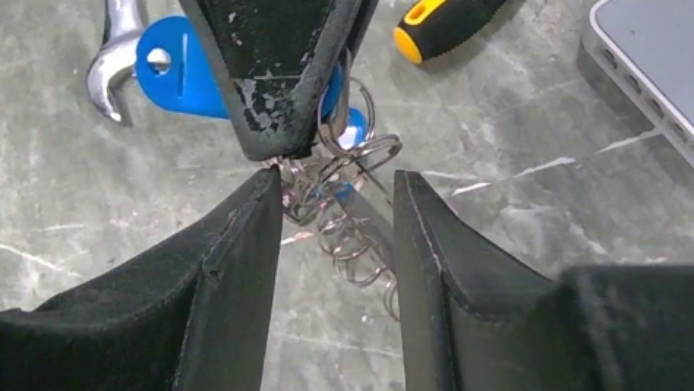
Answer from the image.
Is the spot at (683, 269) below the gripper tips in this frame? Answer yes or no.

Yes.

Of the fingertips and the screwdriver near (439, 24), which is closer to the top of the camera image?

The screwdriver near (439, 24).

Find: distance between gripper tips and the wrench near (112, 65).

23 cm.

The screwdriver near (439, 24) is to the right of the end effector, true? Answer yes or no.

Yes.

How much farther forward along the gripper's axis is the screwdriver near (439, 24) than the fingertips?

14 cm.

